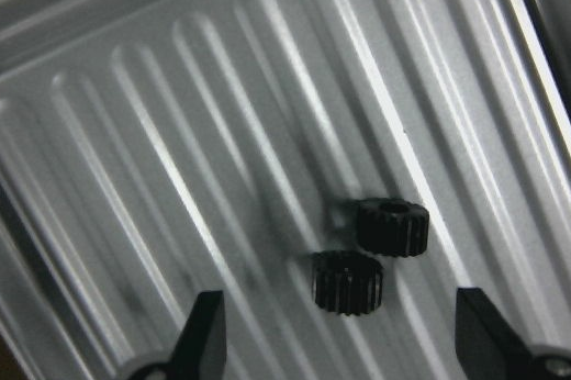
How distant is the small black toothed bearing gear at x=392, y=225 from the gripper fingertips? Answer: 3.5 centimetres.
